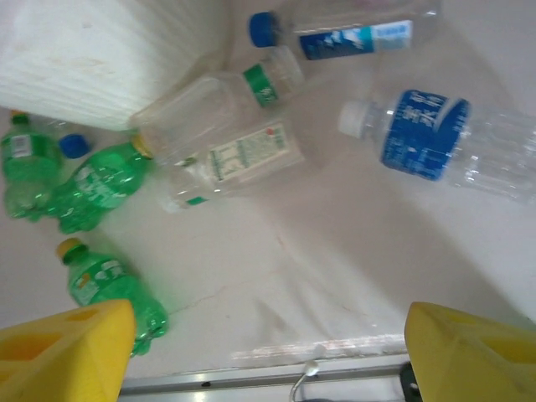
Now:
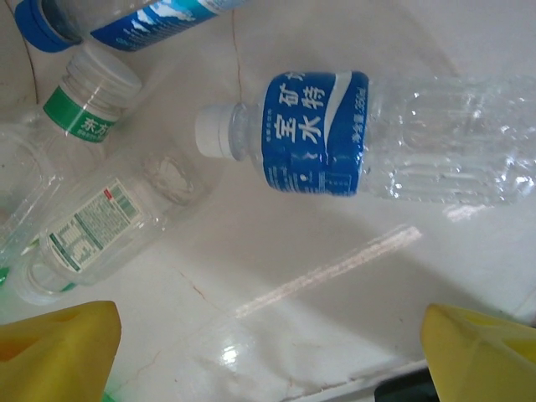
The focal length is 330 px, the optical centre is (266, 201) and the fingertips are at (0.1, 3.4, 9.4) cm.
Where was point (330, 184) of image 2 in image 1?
[427, 159]
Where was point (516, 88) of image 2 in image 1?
out of view
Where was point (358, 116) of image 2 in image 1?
[460, 116]
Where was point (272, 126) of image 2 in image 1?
[402, 111]
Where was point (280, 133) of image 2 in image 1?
[405, 116]
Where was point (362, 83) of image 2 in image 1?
[466, 102]
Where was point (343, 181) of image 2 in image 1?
[438, 158]
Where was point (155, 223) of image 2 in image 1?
[292, 159]
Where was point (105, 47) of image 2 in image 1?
[295, 50]
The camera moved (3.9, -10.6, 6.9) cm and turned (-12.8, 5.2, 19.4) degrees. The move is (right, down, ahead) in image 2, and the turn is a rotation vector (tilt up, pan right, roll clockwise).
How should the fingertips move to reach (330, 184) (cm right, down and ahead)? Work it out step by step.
In image 1: (427, 159)
Lens distortion: small
With the camera's turn undone = (427, 159) rotated by (12.8, -5.2, -19.4) degrees = (366, 36)
Shift in y = 36 − 184 = -148 px
Pixels from centre = 36 − 201 = -165 px
Depth = (focal length × move down − pixels from centre × move ahead) ÷ shift = (330 × (-10.6) − (-165) × 6.9) ÷ (-148) = (-3498 − (-1138.5)) ÷ (-148) = -2359.5 ÷ (-148) = 15.9 cm
Right of the camera = (x − centre x) × depth ÷ focal length = (330 − 266) × 15.9 ÷ 330 = 3.1 cm
Down from the camera = (y − centre y) × depth ÷ focal length = (184 − 201) × 15.9 ÷ 330 = -0.8 cm
From the fingertips = (right, down, depth) − fingertips = (3.1, -0.8, 15.9) − (0.1, 3.4, 9.4) = (3.0, -4.2, 6.5) cm
Between the fingers? no
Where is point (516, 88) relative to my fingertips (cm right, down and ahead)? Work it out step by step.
In image 1: out of view, so can't triangulate
Estimated depth ≈ 13.4 cm
Right of the camera = (x − centre x) × depth ÷ focal length = (516 − 266) × 13.4 ÷ 330 = 10.2 cm
Down from the camera = (y − centre y) × depth ÷ focal length = (88 − 201) × 13.4 ÷ 330 = -4.6 cm
From the fingertips = (right, down, depth) − fingertips = (10.2, -4.6, 13.4) − (0.1, 3.4, 9.4) = (10.1, -8.0, 4.0) cm
Between the fingers? no
